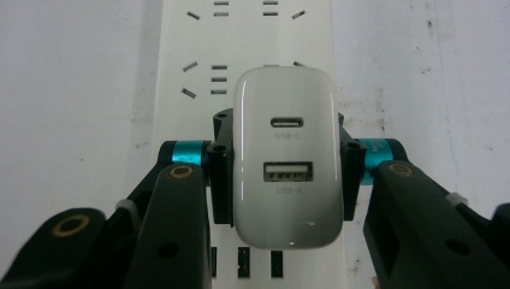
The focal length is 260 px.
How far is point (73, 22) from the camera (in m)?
0.167
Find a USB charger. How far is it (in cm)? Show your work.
Pixel: (288, 157)
Edge pixels: (286, 66), (286, 249)
Span in pixels = 249 - 66 = 183 px
True span ≈ 5.9 cm
Distance from the camera = focal length * true span / span in pixels = 260 * 5.9 / 183 = 8.4 cm
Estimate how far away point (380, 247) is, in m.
0.071
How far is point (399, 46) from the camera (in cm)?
16.1
